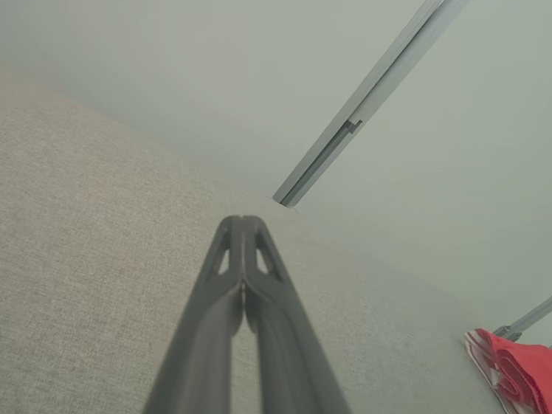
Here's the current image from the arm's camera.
greater camera distance (pixel column 18, row 358, pixel column 371, row 350) ... pixel column 371, row 350
sensor-to-pixel column 544, row 128 distance (centimeters) ... 88.5
greater camera distance (pixel column 114, row 409, pixel column 250, row 74) ... pixel column 250, row 74
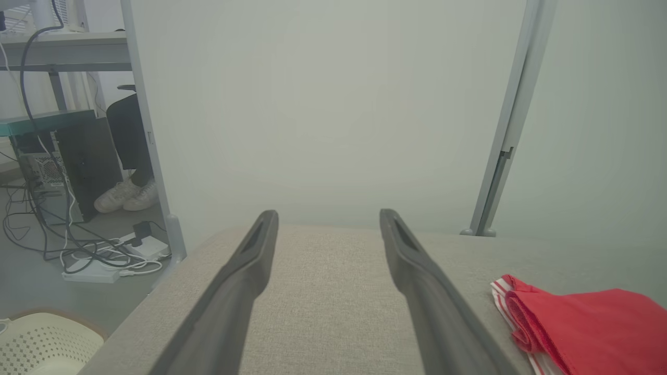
sensor-to-pixel column 497, row 159 distance (centimeters) ... 72.6
